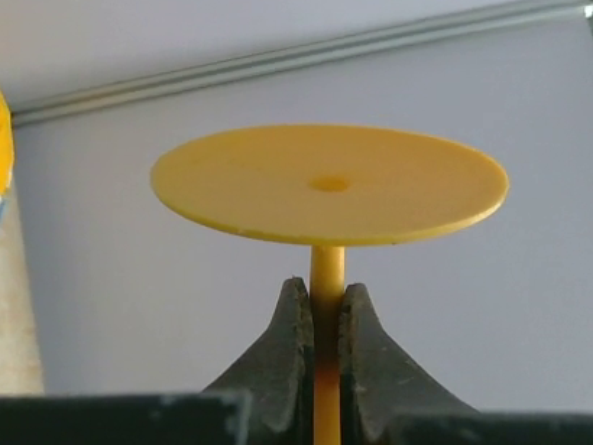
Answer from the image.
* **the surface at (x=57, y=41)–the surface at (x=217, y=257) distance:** 37.3 cm
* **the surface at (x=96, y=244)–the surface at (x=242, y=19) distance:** 41.0 cm
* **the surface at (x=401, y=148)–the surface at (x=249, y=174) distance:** 4.0 cm
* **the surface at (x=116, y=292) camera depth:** 88.5 cm
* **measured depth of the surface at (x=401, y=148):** 13.7 cm
